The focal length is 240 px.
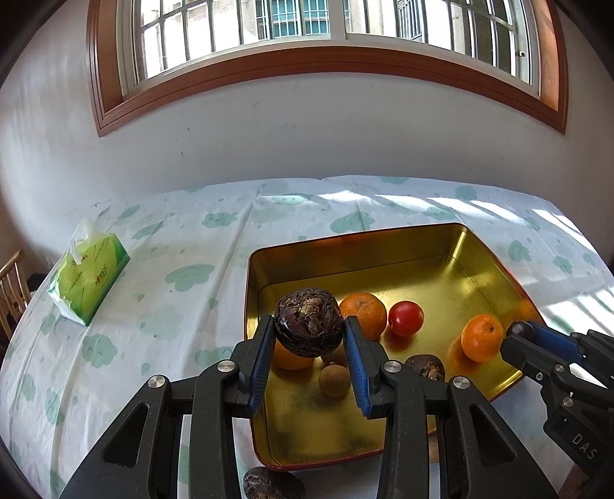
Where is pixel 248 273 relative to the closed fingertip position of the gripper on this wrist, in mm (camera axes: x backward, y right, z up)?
(-52, -47, 24)

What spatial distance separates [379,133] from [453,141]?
8.08 inches

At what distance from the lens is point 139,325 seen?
0.669 feet

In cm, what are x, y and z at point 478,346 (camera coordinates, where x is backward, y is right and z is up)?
(-14.3, 13.5, -6.9)

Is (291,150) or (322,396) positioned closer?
(322,396)

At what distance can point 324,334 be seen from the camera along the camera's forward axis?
0.107 m

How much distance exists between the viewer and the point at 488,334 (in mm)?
141

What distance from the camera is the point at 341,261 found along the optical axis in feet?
0.760

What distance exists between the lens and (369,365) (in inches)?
3.15

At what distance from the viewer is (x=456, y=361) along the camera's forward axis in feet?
0.526

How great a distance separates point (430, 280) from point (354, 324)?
16.4 centimetres

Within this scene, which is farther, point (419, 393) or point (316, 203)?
point (316, 203)

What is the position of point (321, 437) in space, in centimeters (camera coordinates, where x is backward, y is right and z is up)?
(-13.0, 0.9, -12.3)

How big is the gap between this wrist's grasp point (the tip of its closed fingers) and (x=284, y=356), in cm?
4.6

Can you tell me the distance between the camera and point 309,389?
0.159 metres

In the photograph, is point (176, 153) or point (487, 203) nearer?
point (487, 203)

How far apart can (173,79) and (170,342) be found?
0.603m

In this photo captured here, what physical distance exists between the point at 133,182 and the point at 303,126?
574mm

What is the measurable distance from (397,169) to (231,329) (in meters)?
0.534

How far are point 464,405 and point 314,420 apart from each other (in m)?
0.119

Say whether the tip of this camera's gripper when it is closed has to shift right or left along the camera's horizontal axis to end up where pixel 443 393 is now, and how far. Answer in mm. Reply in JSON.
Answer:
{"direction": "right", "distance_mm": 49}

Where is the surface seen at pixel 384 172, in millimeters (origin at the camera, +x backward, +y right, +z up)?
(-547, 192, 221)

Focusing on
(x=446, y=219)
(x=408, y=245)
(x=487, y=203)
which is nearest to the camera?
(x=408, y=245)

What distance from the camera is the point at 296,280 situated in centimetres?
23.7

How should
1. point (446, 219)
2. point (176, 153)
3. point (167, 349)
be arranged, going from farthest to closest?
point (176, 153)
point (446, 219)
point (167, 349)

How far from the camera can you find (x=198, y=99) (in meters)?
0.439

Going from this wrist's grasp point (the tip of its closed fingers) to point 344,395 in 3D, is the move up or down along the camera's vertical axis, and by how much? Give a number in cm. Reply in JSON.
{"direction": "down", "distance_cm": 6.6}
